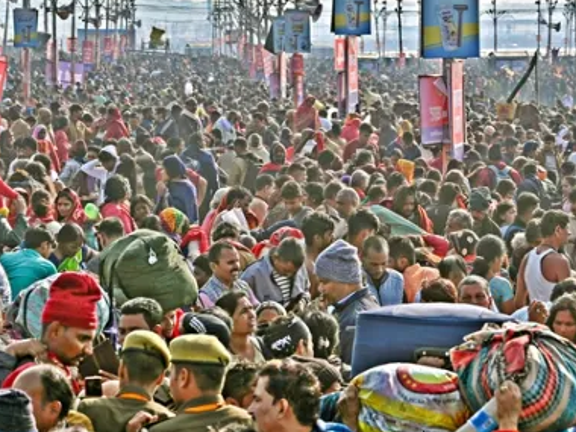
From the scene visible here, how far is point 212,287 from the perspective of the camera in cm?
1055

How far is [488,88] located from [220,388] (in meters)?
63.8

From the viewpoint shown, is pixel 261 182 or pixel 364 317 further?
pixel 261 182

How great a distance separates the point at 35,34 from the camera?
170 ft

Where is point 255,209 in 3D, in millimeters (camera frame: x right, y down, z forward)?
(-265, -50, 13901)

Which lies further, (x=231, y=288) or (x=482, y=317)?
(x=231, y=288)

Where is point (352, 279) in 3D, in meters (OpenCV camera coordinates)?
(0.36, 0.36, 9.51)

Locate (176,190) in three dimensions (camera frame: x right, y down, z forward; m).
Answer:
(-1.04, -0.24, 16.00)

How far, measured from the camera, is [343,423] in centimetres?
637

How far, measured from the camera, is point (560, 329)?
895cm

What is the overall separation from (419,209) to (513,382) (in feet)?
26.6

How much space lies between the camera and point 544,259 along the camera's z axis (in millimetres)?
11289

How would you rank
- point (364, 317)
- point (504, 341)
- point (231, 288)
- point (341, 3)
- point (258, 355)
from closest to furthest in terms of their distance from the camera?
point (504, 341) < point (364, 317) < point (258, 355) < point (231, 288) < point (341, 3)

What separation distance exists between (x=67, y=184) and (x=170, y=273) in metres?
7.53

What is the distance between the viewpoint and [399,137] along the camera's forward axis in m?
25.5

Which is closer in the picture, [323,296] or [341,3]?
[323,296]

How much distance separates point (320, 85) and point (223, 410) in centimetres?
7128

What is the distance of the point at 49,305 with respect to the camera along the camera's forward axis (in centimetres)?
818

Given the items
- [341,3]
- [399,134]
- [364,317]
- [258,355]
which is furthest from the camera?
[341,3]

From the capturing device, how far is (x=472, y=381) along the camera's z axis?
19.6ft

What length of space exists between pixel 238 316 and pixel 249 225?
16.6ft

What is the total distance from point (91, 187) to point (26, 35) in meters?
33.7

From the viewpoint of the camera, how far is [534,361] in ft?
19.4
